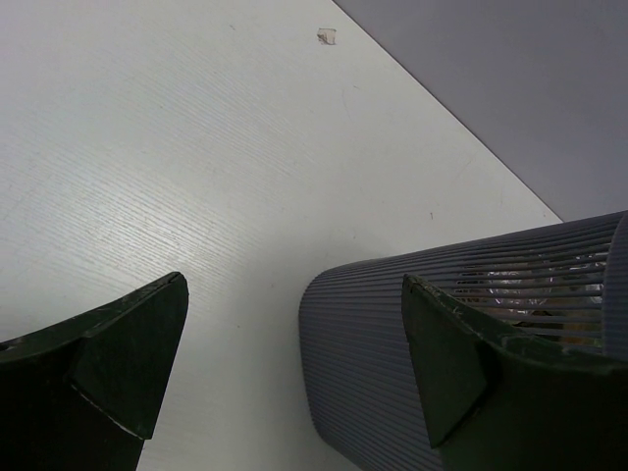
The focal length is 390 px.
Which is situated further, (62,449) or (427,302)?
(427,302)

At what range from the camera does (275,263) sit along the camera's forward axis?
0.394 m

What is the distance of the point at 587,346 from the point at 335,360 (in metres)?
0.208

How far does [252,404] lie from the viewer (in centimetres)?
36.3

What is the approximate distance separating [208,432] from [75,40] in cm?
35.4

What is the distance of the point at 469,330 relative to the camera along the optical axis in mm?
89

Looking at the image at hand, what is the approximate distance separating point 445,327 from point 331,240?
335 mm

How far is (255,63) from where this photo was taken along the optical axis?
40.7cm

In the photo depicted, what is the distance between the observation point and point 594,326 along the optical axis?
0.172 meters

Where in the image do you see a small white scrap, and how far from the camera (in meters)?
[327,36], 0.463 meters

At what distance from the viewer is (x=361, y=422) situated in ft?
1.012

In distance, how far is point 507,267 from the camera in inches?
8.71

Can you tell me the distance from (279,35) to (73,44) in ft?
0.681

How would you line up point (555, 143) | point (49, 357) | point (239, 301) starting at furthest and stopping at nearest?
point (555, 143) > point (239, 301) > point (49, 357)

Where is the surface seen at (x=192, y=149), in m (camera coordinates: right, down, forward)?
(-0.107, -0.084, 0.361)

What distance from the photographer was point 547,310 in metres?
0.193

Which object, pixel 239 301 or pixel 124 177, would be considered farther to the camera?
pixel 239 301

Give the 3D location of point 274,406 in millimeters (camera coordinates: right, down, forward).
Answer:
(-32, 164, 375)
